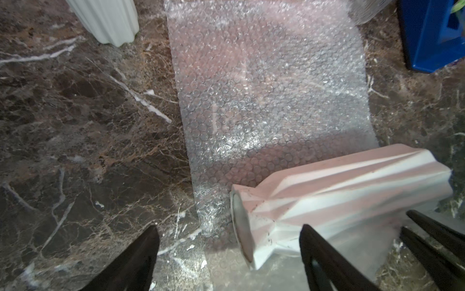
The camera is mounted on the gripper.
With respect to the fingers, the white fluted vase seen at 107,17 is located on the left.
The TCP must translate sideways to align with the bubble wrap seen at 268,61, by 6.0 cm right.
The gripper's vertical error to the white fluted vase seen at 107,17, expressed in its own frame, is 11.7 cm up.
For the arm to point straight at the bubble wrap, its up/down shift in the gripper's own frame is 7.8 cm up.
The bubble wrap appears at a camera distance of 24.1 cm.
